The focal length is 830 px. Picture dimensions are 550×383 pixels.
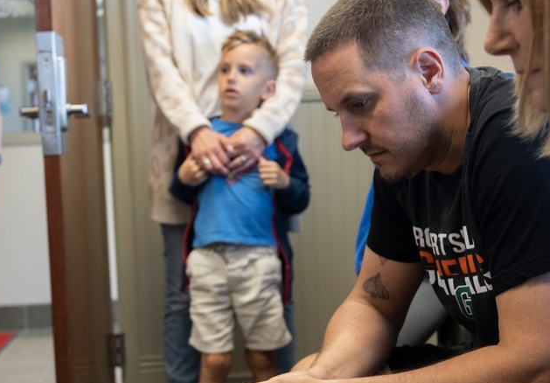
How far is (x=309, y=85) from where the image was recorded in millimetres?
2550

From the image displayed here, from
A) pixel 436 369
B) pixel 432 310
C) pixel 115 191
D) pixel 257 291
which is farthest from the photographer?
pixel 115 191

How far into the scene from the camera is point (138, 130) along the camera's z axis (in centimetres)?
252

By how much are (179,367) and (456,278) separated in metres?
1.24

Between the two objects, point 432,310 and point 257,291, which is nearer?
point 432,310

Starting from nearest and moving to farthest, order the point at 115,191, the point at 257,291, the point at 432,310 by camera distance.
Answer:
the point at 432,310
the point at 257,291
the point at 115,191

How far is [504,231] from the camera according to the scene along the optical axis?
1085 mm

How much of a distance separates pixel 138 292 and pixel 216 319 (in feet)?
1.64

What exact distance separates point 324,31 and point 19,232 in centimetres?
316

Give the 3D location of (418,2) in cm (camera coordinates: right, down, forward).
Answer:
(22, -29, 129)

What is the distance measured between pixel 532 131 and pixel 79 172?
4.49 feet

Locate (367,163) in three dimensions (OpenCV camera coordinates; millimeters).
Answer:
(288, -85, 2582)

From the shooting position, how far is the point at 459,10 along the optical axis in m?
1.93

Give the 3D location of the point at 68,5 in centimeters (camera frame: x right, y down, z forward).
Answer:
(-48, -43, 198)

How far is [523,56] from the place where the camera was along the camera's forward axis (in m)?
0.86

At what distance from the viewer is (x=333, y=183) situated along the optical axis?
259cm

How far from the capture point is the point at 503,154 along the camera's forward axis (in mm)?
1113

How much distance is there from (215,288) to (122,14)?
895mm

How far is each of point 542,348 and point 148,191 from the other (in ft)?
5.46

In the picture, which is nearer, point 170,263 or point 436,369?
point 436,369

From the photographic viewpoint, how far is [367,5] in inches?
50.1

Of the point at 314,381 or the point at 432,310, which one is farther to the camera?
the point at 432,310

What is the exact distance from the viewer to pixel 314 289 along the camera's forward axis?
2606 mm
